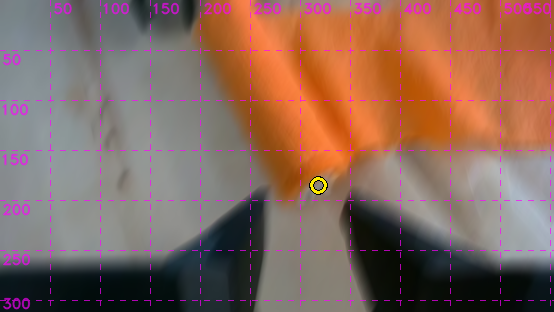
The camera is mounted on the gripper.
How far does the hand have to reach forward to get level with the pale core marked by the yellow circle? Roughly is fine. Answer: 2 centimetres along the approach axis.
